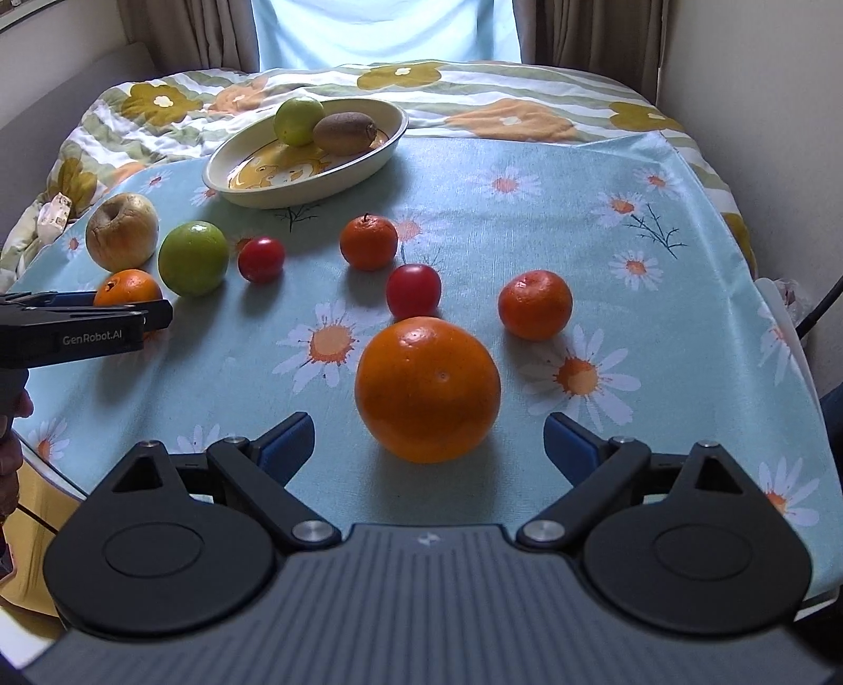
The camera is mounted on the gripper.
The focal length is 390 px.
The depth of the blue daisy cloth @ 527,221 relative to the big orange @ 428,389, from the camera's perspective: farther.
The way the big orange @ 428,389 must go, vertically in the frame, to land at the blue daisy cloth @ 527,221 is up.
